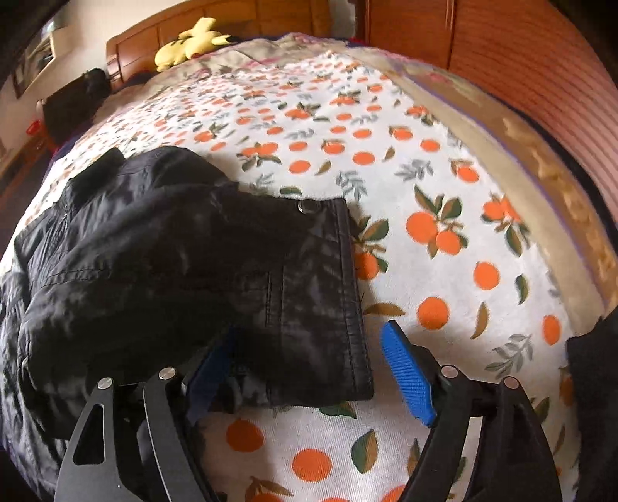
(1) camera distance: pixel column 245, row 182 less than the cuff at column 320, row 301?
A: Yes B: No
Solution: B
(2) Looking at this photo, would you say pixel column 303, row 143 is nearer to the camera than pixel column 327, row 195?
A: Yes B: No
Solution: B
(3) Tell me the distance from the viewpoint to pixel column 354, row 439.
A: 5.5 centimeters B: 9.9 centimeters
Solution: B
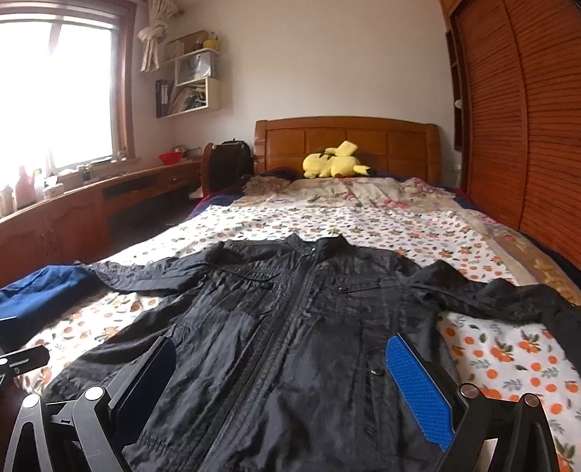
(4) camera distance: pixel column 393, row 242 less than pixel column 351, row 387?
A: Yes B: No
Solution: B
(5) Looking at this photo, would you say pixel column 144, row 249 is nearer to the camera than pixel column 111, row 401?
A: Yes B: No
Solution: B
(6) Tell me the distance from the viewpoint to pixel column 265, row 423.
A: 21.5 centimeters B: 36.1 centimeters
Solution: A
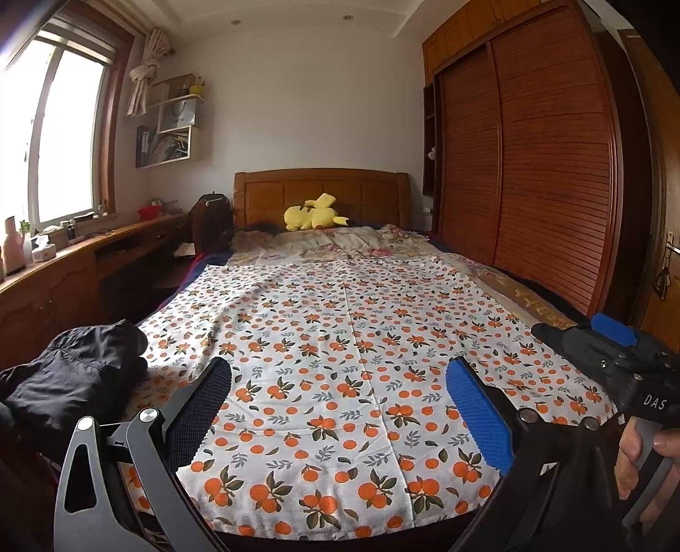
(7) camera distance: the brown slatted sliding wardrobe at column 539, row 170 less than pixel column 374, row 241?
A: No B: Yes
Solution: B
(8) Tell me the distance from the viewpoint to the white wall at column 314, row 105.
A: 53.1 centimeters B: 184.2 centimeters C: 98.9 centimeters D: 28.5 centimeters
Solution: B
